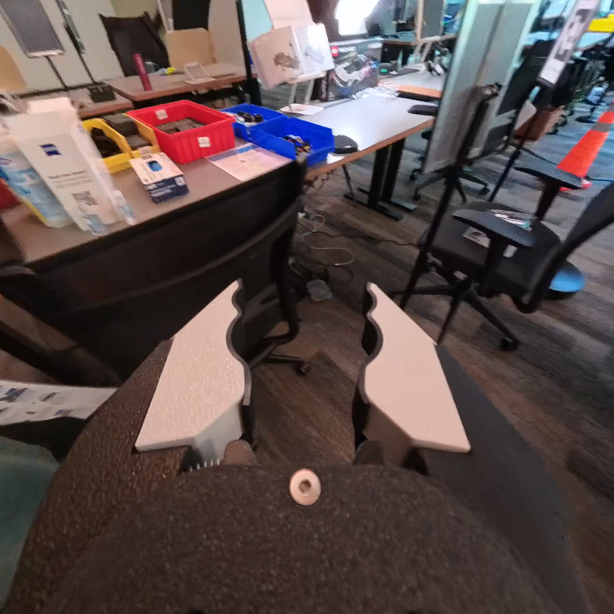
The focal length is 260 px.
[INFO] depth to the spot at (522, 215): 109.9 centimetres
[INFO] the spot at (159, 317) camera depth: 47.3 centimetres
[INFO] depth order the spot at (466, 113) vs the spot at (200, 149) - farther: the spot at (200, 149)
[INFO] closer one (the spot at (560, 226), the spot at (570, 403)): the spot at (570, 403)
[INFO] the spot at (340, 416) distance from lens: 111.2 centimetres
